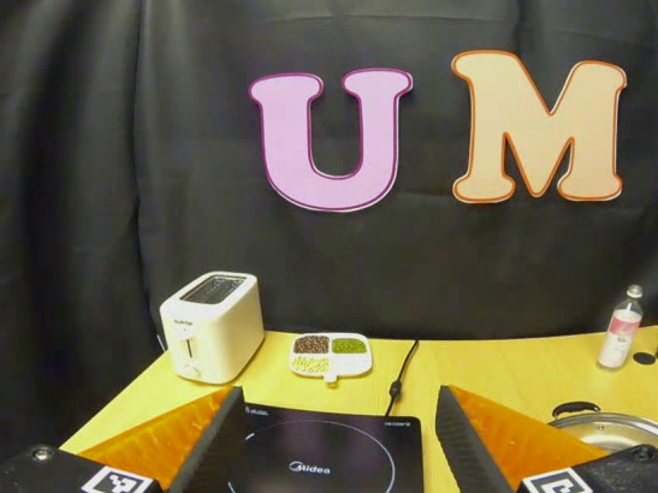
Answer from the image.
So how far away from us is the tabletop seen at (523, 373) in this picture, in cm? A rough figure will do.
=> Approximately 62 centimeters
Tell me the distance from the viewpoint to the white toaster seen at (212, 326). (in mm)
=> Approximately 563 millimeters
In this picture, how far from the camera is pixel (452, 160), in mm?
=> Approximately 649 millimeters
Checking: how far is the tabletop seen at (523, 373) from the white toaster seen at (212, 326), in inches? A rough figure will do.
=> Approximately 22 inches
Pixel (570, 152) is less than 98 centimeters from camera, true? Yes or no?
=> Yes
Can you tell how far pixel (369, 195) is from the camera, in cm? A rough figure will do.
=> Approximately 70 centimeters
